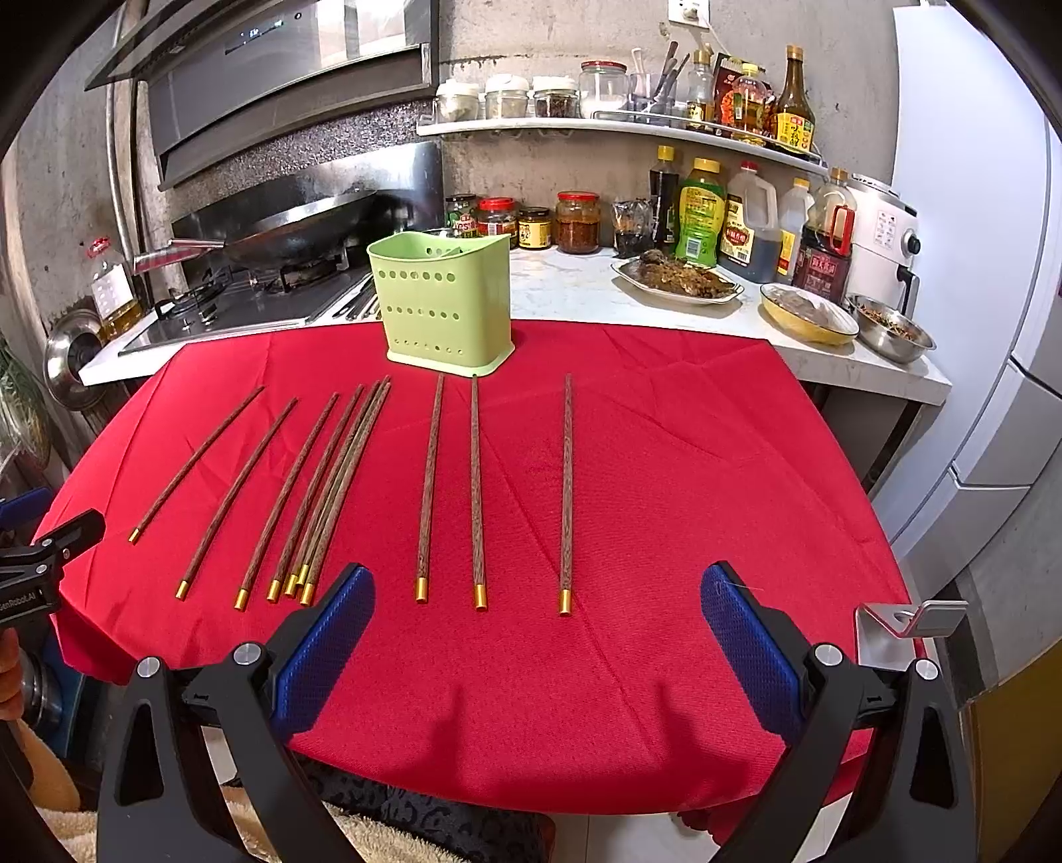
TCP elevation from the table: 11.2 centimetres
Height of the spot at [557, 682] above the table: 0.0 centimetres
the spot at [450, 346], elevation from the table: 2.9 centimetres
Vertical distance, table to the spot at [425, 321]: 5.5 centimetres
